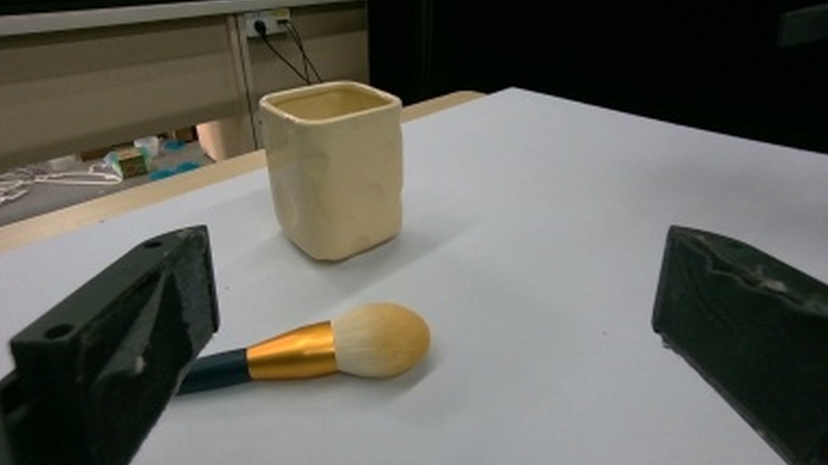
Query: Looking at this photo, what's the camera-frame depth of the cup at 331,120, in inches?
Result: The cup at 331,120 has a depth from the camera of 11.0 in.
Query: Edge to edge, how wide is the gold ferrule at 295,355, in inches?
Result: The gold ferrule at 295,355 is approximately 0.9 in in width.
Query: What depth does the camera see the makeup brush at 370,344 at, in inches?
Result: The photo places the makeup brush at 370,344 at a depth of 9.3 in.
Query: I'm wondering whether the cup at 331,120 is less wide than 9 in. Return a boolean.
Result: True
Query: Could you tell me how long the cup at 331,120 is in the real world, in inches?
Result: Taking its longest dimension, the cup at 331,120 measures about 5.3 in.
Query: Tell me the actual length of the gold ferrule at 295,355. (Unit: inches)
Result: Lengthwise, the gold ferrule at 295,355 comes in at around 1.8 in.
